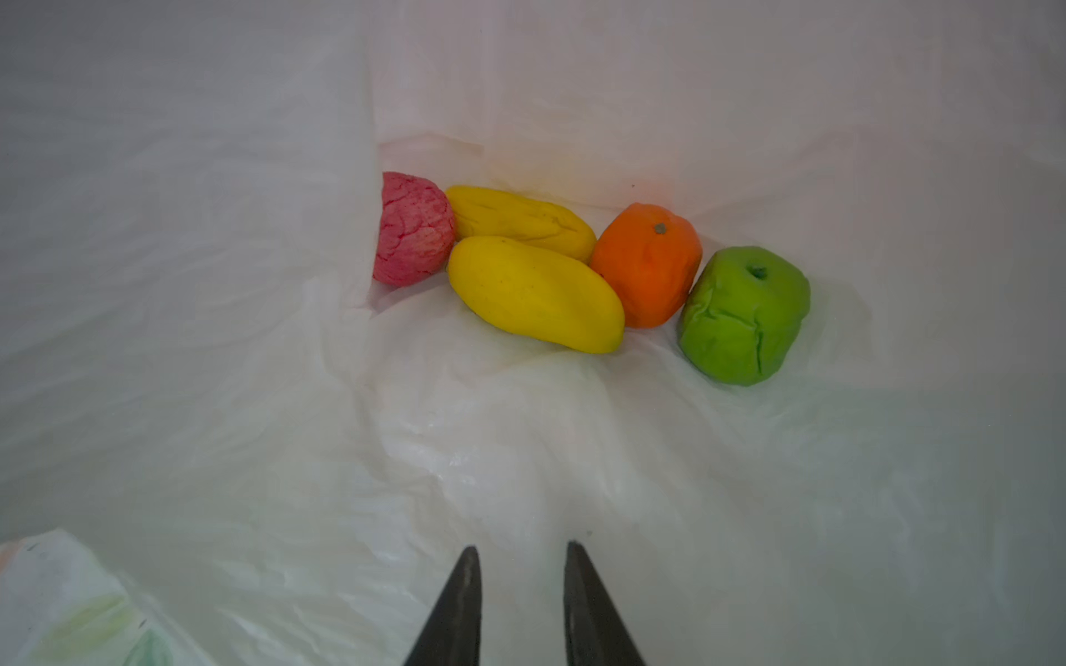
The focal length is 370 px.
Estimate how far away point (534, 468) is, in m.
0.21
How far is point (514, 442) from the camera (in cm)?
21.6
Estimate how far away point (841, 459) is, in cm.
23.2
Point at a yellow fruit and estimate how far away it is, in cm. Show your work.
Pixel: (531, 289)
Endpoints: (447, 267), (624, 319)
Size in pixels = sqrt((624 - 447)^2 + (319 - 267)^2) = 184 px
Actual size ≈ 12.2 cm
Depth = focal length * actual size / size in pixels = 370 * 12.2 / 184 = 24.5 cm
